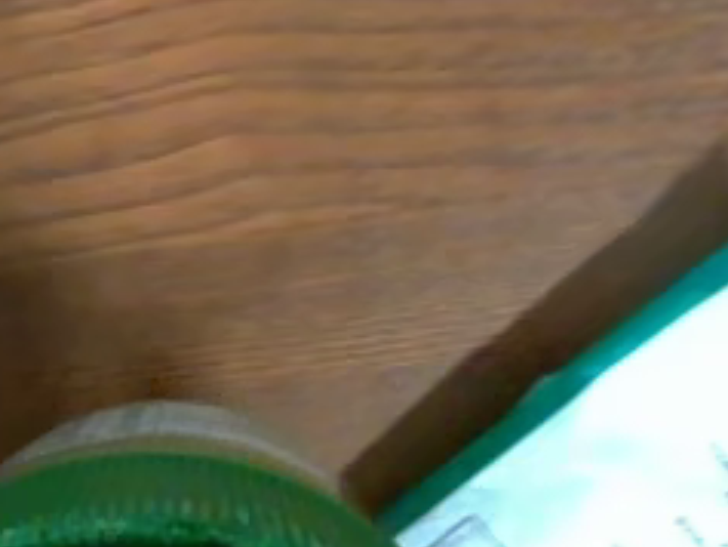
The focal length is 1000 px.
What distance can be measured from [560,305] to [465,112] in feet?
0.13

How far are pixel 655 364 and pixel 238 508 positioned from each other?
12.1 cm

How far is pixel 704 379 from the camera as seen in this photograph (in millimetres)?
182

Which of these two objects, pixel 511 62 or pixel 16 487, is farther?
pixel 511 62

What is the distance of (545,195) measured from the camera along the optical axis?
19.3 centimetres

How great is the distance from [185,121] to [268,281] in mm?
33

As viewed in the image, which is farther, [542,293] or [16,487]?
[542,293]

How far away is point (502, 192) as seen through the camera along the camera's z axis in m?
0.19

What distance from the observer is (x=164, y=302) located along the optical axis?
0.18m

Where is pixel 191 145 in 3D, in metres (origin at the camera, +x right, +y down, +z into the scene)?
(-0.031, -0.023, 0.181)

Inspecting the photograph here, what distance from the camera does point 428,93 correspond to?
18.9cm

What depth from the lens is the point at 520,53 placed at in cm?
19.2

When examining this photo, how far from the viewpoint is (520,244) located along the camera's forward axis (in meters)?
0.19

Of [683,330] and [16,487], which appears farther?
[683,330]

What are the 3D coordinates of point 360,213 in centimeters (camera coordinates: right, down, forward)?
(-0.1, -1.1, 18.7)

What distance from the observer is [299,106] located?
185 millimetres

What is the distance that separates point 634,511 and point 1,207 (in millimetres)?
122

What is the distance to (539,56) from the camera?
19.3cm

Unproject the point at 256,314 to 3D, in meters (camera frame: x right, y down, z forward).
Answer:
(-0.020, 0.008, 0.183)

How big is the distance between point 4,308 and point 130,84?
0.154ft

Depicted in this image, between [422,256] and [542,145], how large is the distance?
2.9 cm
